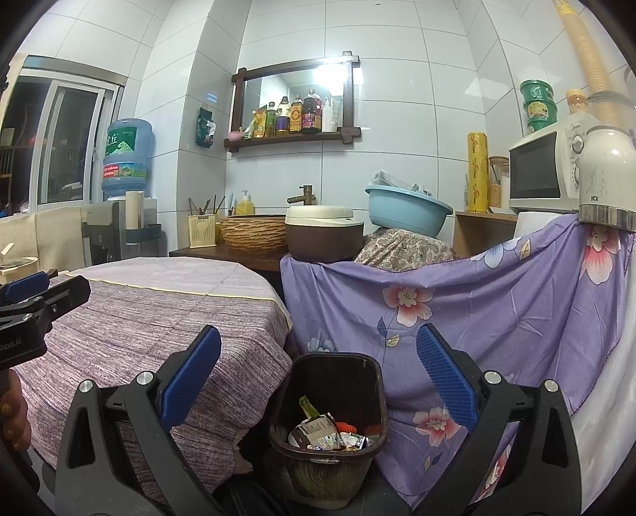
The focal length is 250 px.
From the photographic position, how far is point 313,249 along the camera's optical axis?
31.22 inches

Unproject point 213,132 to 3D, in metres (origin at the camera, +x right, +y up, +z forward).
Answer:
(-0.544, 0.643, 1.061)

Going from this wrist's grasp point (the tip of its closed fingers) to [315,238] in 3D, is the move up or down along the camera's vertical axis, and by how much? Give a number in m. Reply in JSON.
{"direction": "up", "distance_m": 0.094}

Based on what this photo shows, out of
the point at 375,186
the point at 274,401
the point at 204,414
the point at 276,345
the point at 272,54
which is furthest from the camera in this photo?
the point at 272,54

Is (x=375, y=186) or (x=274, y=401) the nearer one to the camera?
(x=274, y=401)

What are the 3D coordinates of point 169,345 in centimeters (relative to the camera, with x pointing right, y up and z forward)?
(-21.9, -13.0, 29.4)

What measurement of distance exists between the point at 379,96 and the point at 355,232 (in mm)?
817

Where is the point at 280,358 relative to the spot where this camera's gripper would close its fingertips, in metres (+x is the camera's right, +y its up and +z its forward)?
(-0.064, -0.128, 0.241)

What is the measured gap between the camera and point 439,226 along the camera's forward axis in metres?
0.823

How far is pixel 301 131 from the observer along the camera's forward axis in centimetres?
110.4

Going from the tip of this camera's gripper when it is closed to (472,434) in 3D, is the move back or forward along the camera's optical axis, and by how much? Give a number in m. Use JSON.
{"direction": "back", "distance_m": 0.085}

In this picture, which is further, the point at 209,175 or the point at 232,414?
the point at 209,175

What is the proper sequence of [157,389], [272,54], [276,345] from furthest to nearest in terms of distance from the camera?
1. [272,54]
2. [276,345]
3. [157,389]

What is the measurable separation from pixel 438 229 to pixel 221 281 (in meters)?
0.755

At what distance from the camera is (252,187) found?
1.319 m

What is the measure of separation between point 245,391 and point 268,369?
5.6 cm

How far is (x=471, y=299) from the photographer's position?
0.464m

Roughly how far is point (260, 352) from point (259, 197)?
1114 millimetres

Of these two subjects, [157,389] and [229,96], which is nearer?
[157,389]

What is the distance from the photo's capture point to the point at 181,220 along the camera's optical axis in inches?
41.01

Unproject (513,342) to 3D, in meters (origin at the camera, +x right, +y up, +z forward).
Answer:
(0.384, -0.169, 0.345)

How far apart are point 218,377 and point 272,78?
153.4 centimetres

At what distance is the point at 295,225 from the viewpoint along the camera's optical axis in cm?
79.8

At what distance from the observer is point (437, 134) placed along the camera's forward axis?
1029 mm

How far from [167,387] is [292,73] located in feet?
5.111

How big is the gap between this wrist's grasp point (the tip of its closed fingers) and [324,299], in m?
0.642

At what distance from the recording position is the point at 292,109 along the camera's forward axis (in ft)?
3.611
